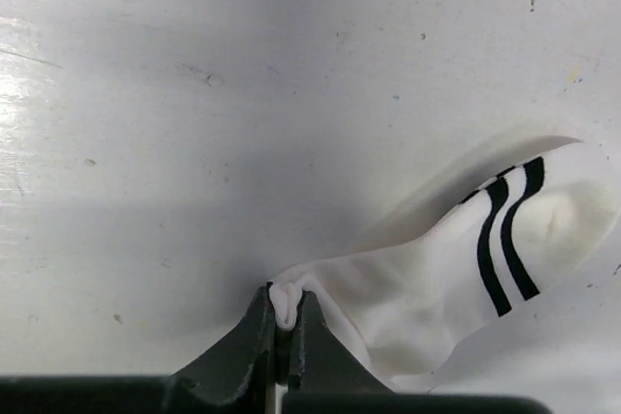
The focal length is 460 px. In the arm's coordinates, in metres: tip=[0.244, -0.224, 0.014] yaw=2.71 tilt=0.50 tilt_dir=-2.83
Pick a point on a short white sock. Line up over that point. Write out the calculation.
Short white sock: pixel (398, 304)
Where the gripper would land: (283, 286)
Gap right in the picture ≈ 0.043 m
Gap up in the picture ≈ -0.015 m
Picture right, in the arm's axes = (cos(yaw), sin(yaw)) = (cos(2.71), sin(2.71)) = (-0.908, 0.418)
Picture up, in the arm's axes = (-sin(yaw), cos(yaw)) = (-0.418, -0.908)
Move = gap right × picture right + gap up × picture up = 0.043 × (-0.908, 0.418) + (-0.015) × (-0.418, -0.908) = (-0.033, 0.032) m
Target = tip + move = (0.244, -0.224) + (-0.033, 0.032) = (0.211, -0.192) m
Length of the move = √((-0.033)² + 0.032²) = 0.046 m
Lined up before the move (within 0.02 m)? 0.046 ≥ 0.02, so no
